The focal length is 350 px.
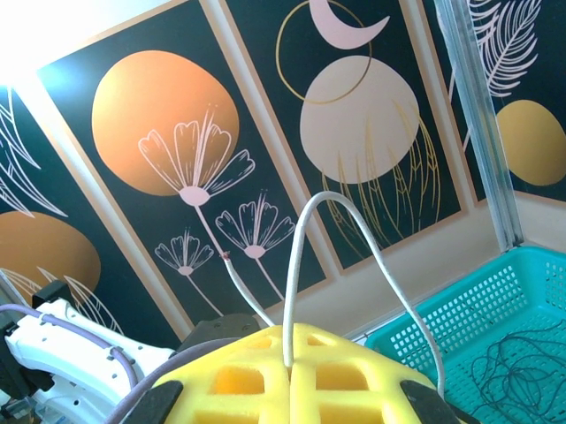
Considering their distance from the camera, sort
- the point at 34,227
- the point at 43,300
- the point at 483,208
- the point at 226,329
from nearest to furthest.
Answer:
the point at 226,329
the point at 43,300
the point at 34,227
the point at 483,208

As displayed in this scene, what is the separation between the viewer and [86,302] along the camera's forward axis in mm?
706

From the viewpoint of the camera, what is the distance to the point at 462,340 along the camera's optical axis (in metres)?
0.59

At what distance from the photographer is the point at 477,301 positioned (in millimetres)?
595

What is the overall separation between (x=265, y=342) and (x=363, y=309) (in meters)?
0.78

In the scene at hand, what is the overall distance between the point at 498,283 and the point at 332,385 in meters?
0.65

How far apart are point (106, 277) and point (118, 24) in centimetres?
47.2

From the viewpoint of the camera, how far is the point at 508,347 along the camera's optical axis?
561 millimetres

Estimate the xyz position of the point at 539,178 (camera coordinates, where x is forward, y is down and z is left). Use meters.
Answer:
(0.689, -0.073, -0.510)

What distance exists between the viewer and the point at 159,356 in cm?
34.4

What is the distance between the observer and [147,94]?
2.053 ft

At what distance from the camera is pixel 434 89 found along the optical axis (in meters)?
0.72

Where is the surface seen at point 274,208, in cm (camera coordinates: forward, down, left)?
(72.5, -1.6, 1.7)

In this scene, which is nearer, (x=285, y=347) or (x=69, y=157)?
(x=285, y=347)

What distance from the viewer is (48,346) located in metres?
0.35

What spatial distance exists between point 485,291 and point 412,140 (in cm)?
33.3

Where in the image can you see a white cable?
[297, 248]
